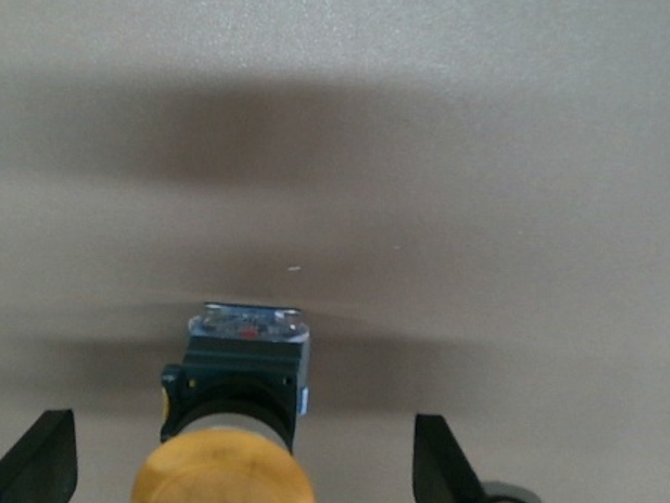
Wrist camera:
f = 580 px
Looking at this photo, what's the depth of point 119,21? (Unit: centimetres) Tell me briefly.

I'd estimate 16.0 cm.

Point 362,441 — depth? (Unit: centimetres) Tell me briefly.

20.6 cm or so.

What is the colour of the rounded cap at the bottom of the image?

Yellow-orange

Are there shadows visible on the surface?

Yes, soft shadows are visible on the surface.

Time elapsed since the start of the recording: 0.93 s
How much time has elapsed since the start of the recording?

The elapsed time since the start of the recording is 0.93 s.

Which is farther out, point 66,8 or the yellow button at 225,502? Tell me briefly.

My answer is point 66,8.

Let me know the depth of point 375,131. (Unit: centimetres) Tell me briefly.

It's 17.5 cm away.

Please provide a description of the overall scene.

A dark-bodied component with a rounded, brightly coloured cap and a transparent end section rests on a plain greyish-beige surface. Two black gripper fingers are visible at the lower edge of the view, one on either side of the component. Soft shadows fall across the otherwise largely empty surface.

